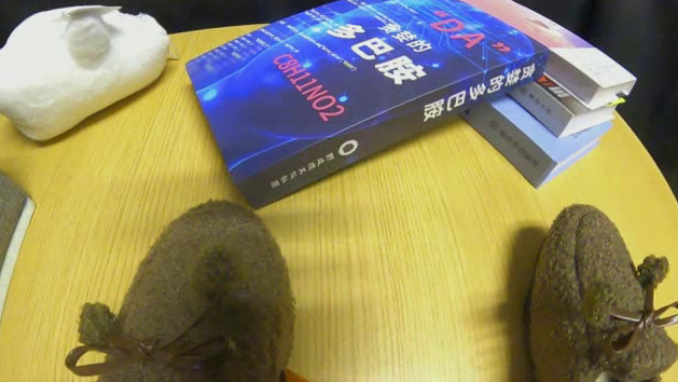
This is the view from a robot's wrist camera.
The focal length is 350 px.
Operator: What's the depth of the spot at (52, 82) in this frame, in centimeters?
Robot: 20.7 cm
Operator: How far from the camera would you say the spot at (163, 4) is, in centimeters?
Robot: 42.6 cm
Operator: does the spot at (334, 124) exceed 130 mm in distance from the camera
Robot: Yes
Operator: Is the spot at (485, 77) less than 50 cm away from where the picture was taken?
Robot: Yes
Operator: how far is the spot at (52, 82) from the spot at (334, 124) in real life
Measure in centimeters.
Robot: 23.3 cm
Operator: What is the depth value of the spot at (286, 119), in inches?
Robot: 8.7 in
